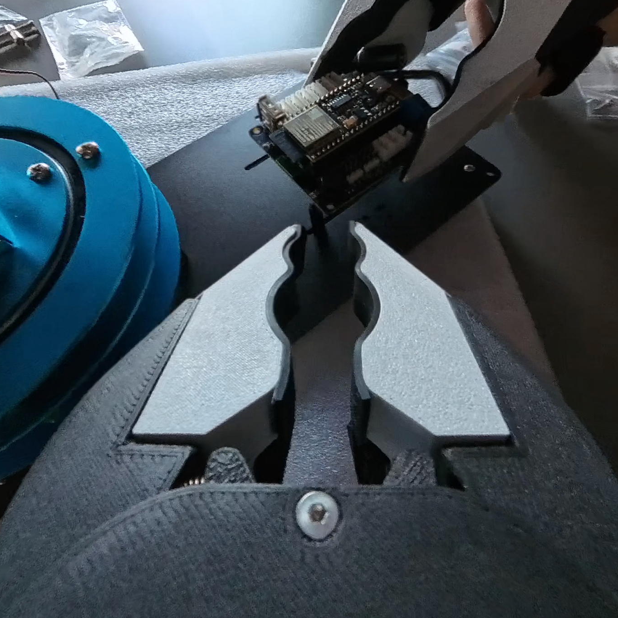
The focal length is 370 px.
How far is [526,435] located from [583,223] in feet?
0.539

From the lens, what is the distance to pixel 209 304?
9.6cm

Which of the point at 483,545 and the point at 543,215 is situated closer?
the point at 483,545

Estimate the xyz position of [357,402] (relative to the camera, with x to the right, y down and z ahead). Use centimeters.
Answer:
(1.0, 1.8, 7.7)

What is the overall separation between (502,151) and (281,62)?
0.156 metres

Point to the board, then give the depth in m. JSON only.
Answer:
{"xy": [336, 126], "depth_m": 0.138}

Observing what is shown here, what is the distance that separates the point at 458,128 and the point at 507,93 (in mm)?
21

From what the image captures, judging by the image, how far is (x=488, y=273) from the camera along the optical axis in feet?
0.552

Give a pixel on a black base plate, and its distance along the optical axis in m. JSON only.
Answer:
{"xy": [223, 192], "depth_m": 0.188}

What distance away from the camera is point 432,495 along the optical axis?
0.181 feet

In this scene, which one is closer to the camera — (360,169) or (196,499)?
(196,499)

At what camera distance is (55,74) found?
0.252 m

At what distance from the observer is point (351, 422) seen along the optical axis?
0.149 meters

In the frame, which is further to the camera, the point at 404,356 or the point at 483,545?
the point at 404,356

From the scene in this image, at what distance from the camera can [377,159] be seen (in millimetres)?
148

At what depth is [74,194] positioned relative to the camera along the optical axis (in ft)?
0.356

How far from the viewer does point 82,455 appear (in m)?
0.067

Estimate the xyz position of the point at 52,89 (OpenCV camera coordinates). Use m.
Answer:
(-0.156, -0.136, 0.217)
